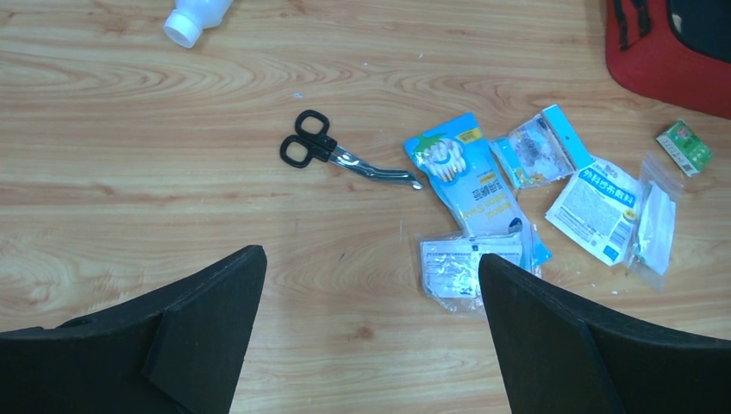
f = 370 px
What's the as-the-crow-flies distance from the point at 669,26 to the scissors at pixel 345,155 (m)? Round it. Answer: Straight line: 0.35 m.
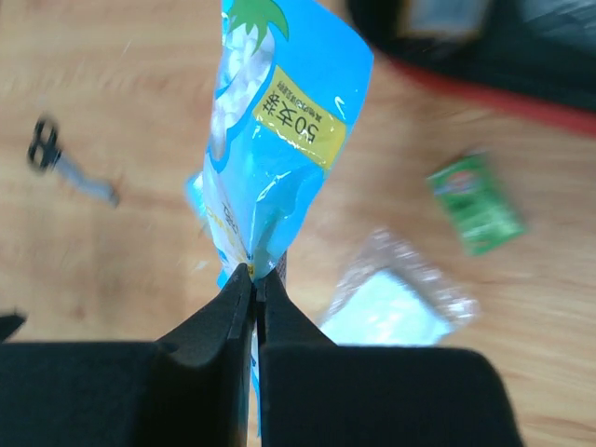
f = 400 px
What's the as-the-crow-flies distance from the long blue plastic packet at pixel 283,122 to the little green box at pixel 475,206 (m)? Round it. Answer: Straight line: 0.18 m.
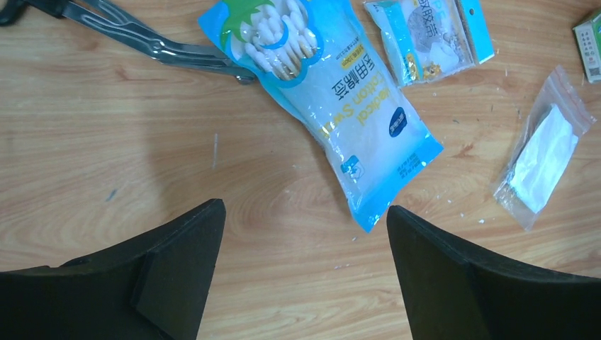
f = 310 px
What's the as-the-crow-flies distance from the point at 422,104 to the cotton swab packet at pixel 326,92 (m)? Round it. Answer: Straight line: 0.09 m.
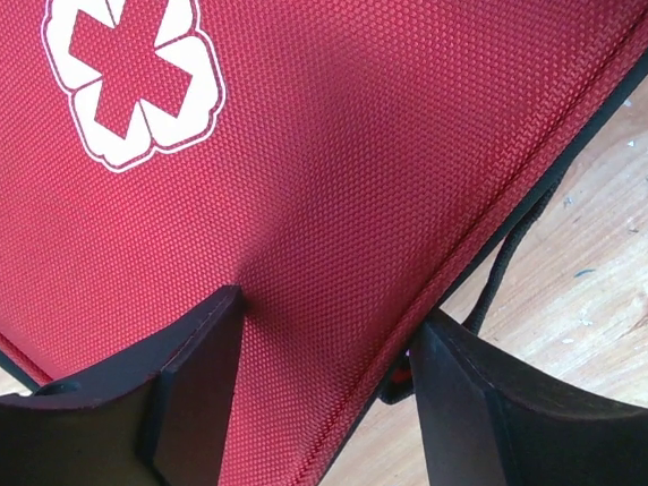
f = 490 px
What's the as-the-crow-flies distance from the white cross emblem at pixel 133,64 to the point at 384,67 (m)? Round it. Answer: Straight line: 0.07 m.
